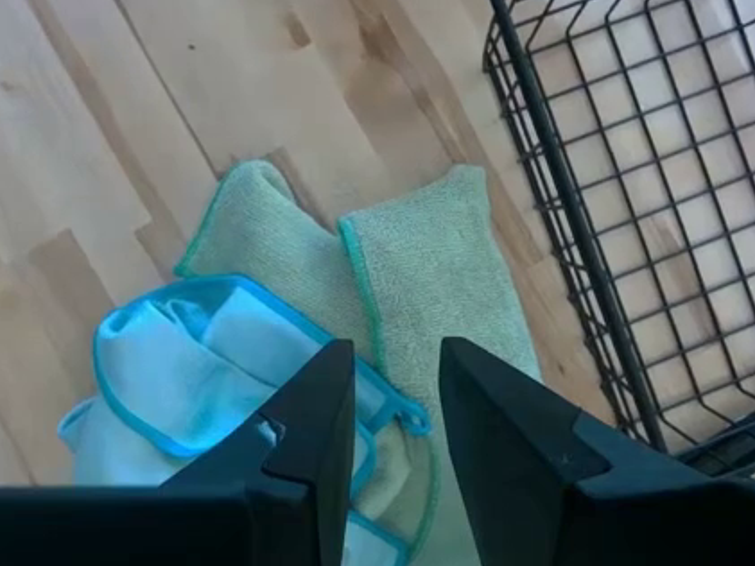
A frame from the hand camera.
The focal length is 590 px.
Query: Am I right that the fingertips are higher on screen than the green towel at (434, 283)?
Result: no
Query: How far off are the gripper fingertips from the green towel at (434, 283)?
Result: 0.179 m
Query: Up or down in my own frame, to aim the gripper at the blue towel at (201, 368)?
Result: down
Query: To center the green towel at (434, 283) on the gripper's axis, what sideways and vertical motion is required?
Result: right: 0.028 m, down: 0.050 m
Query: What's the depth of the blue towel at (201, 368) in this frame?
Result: 0.285 m
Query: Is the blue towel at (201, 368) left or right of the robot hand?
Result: left
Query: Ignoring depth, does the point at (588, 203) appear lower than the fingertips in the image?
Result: no
